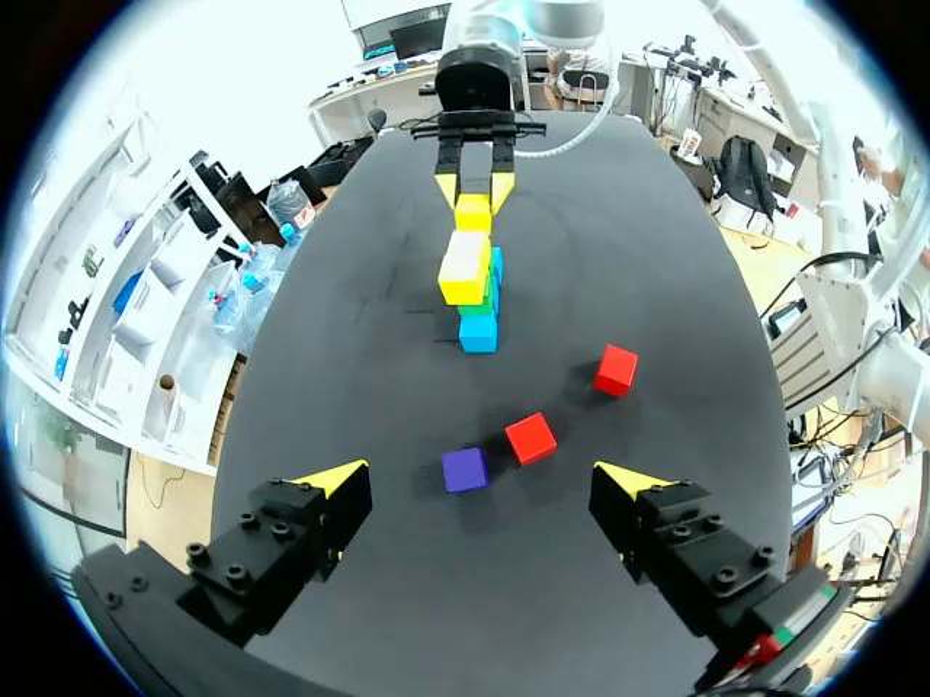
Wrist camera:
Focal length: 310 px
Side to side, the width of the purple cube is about 33 mm.
